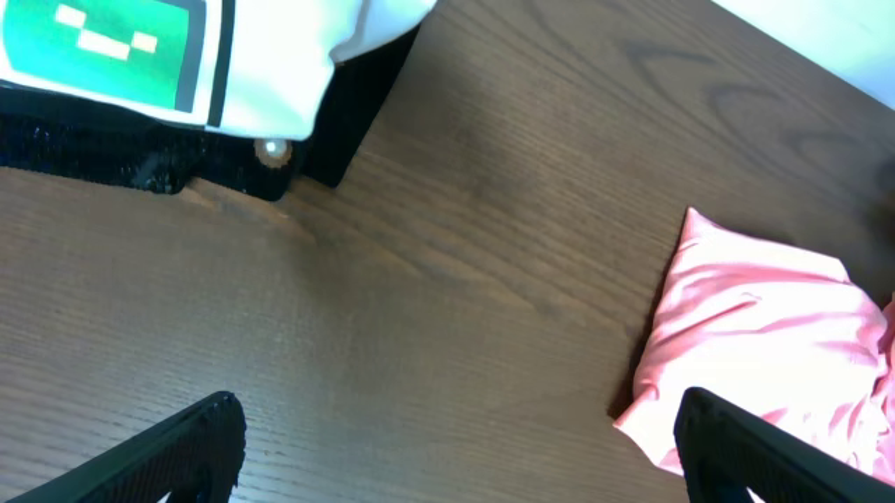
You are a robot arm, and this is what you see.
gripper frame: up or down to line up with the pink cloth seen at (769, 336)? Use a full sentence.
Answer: To aim directly at the pink cloth seen at (769, 336), the end effector must shift, in its own frame, down.
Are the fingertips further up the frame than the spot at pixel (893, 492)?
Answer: Yes.
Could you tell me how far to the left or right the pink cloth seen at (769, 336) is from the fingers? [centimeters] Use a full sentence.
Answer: Laterally, the pink cloth seen at (769, 336) lies away from the gripper tips by 26.0 cm to the right.
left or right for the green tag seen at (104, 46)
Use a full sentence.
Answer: With the gripper as reference, the green tag seen at (104, 46) sits to the left.
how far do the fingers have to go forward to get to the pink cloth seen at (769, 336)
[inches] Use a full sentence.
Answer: Along the gripper's pointing direction, the pink cloth seen at (769, 336) lies ahead of the fingertips by 9.0 in.
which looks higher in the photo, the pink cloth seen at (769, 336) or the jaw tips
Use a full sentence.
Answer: The pink cloth seen at (769, 336) is higher in the photo.
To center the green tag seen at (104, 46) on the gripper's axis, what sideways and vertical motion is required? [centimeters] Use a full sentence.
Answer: To center the green tag seen at (104, 46) on the tool axis, the gripper moves 14.9 cm to the left and 6.7 cm up.
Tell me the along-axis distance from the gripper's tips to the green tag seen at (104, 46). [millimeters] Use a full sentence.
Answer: The approach-axis offset between the TCP and the green tag seen at (104, 46) is 141 mm.
